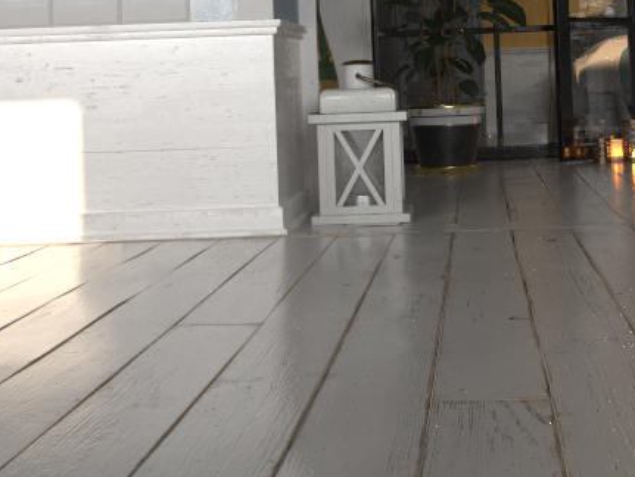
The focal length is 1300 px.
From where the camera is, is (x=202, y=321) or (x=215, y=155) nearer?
(x=202, y=321)

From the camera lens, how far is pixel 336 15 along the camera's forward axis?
6.19 meters

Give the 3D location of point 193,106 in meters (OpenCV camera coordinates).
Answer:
(-0.34, -0.37, 3.65)

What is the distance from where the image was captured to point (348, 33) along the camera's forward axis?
6195mm

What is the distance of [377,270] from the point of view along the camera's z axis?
2900 mm

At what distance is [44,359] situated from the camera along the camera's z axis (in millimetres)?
2154

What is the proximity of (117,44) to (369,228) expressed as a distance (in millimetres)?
869

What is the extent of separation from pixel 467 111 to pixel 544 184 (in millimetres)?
779

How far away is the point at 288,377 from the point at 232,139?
1.80 metres

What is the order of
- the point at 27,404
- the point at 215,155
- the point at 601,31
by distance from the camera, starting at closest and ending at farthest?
the point at 27,404 → the point at 215,155 → the point at 601,31

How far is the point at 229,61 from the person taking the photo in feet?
11.9

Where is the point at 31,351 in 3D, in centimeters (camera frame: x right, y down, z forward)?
(-46, 18, 222)

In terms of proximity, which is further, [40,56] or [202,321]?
[40,56]

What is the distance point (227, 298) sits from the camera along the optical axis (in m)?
2.65

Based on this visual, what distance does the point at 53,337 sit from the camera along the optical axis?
233 cm

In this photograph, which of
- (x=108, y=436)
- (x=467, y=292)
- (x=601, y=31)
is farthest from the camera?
(x=601, y=31)

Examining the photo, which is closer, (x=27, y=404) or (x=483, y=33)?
(x=27, y=404)

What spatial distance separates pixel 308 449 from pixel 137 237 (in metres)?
2.19

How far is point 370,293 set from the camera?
261cm

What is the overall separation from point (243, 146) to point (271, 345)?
5.10 ft

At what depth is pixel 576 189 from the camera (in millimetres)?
4628

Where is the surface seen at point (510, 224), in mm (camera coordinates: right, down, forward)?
(535, -37, 3625)

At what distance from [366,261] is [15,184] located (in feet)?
3.88
